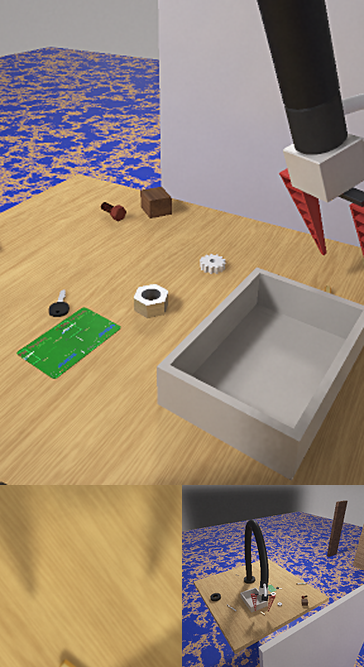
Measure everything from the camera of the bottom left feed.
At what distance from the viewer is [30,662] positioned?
16.4 centimetres

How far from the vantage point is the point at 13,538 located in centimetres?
16.1

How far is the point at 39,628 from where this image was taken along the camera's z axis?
16.4 cm

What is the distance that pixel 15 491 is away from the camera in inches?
6.33

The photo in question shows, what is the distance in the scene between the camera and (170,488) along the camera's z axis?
177 mm

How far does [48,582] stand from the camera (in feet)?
0.541

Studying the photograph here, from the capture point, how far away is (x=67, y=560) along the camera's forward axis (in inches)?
6.56

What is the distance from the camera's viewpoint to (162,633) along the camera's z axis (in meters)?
0.178
